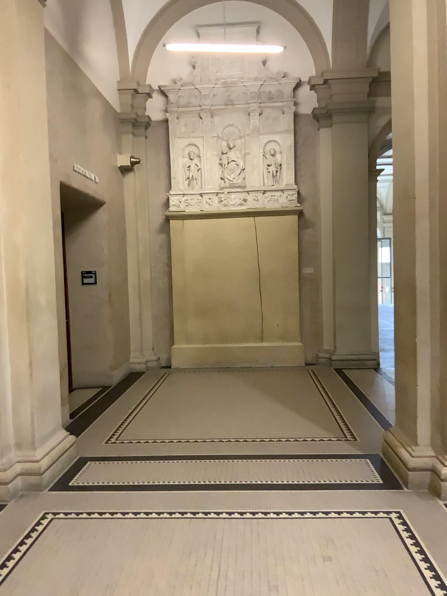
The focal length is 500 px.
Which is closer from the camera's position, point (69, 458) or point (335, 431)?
point (69, 458)

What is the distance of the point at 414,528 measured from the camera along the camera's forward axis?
3057 mm

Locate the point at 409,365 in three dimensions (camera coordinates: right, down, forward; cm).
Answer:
(142, 56, 374)

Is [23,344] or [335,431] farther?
[335,431]

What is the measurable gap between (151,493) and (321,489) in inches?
49.4

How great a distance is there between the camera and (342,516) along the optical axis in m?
3.22

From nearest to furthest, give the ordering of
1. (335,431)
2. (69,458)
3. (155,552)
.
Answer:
(155,552)
(69,458)
(335,431)

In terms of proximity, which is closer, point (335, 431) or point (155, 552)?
point (155, 552)

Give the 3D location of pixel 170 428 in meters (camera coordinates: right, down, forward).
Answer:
(-0.53, 1.38, 5.00)

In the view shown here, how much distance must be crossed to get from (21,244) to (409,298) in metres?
3.00

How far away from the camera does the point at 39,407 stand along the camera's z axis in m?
4.05

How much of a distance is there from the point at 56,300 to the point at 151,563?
91.3 inches

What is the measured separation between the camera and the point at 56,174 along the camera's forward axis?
4.29 m

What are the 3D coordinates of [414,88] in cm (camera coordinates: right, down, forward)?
(138, -146, 357)

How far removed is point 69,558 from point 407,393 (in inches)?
102

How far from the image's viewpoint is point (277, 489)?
3.68 metres

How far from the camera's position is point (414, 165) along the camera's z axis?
3.58m

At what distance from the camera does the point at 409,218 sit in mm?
3660

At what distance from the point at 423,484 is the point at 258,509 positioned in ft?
4.03

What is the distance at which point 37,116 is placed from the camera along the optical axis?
403 cm

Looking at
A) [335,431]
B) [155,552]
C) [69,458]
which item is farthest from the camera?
[335,431]

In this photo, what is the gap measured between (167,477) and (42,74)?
3.47m

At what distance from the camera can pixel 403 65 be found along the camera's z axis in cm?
368
